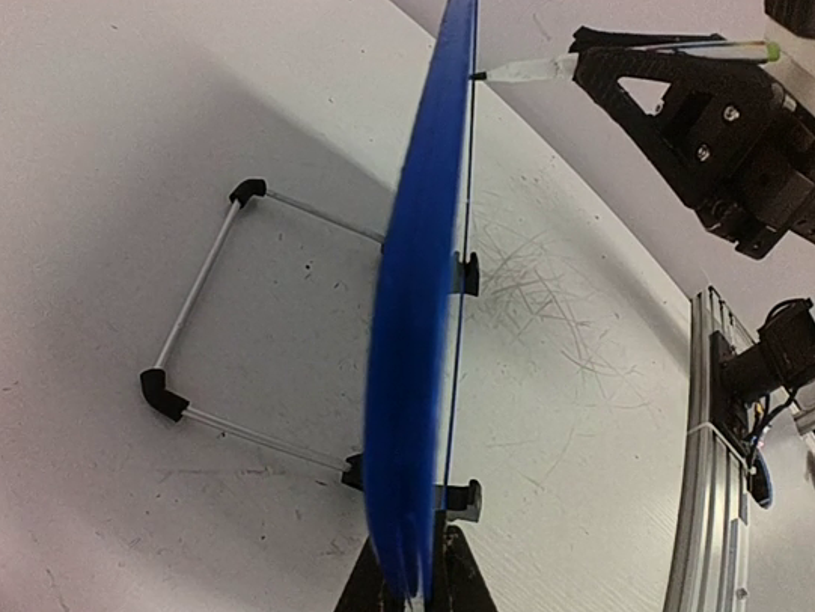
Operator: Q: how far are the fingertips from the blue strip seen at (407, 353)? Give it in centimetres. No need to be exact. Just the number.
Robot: 6
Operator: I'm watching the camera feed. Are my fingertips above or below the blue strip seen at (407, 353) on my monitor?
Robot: below
